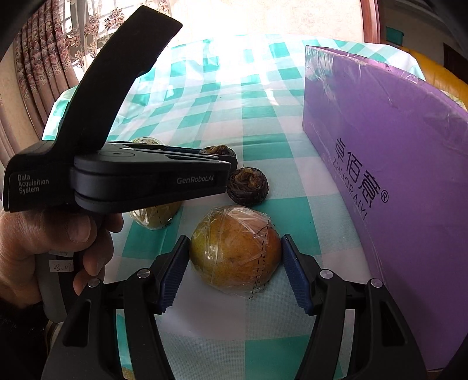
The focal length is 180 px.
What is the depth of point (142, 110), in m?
0.435
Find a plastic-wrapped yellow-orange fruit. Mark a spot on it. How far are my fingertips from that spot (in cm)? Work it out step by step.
Where the fingertips would meet: at (236, 243), depth ≈ 12.9 cm
Plastic-wrapped yellow-orange fruit: at (234, 251), depth ≈ 9.6 cm
Ahead = object depth - fingertip depth = 9.6 - 12.9 = -3.3 cm
Right of the fingertips ≈ -0.2 cm
Down from the fingertips ≈ -0.5 cm
Straight-line distance = sqrt(ahead^2 + right^2 + down^2) = sqrt((-3.3)^2 + (-0.2)^2 + (-0.5)^2) = 3.3 cm
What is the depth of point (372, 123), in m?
0.073
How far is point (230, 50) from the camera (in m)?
0.437
